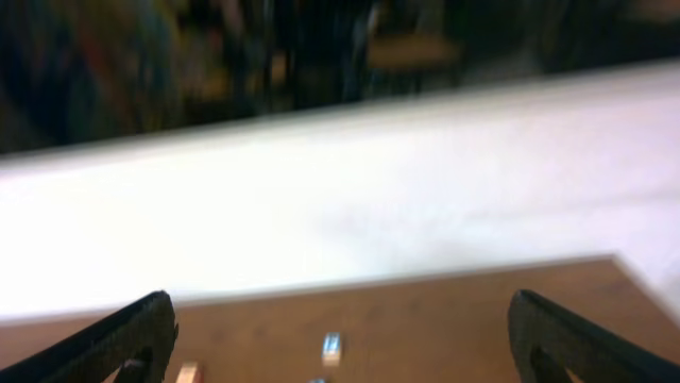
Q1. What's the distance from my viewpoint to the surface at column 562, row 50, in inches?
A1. Depth: 22.9 in.

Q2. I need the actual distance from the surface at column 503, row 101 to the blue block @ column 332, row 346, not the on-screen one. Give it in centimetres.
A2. Looks like 53.6 cm.

